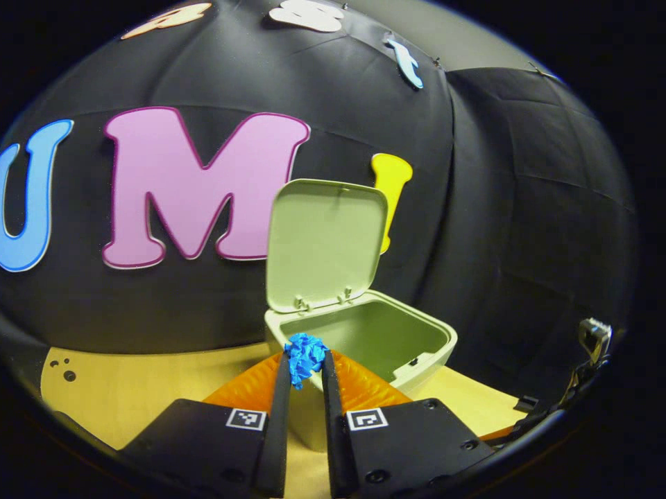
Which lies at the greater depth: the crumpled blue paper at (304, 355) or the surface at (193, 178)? surface at (193, 178)
